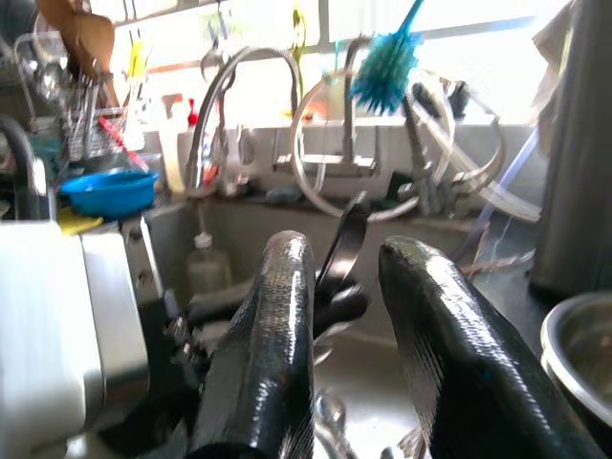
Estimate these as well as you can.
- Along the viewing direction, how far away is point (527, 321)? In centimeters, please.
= 30.1
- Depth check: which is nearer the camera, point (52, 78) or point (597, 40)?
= point (597, 40)
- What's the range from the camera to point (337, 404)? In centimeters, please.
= 53.5
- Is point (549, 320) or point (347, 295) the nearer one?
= point (347, 295)
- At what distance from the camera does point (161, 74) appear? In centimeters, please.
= 82.6
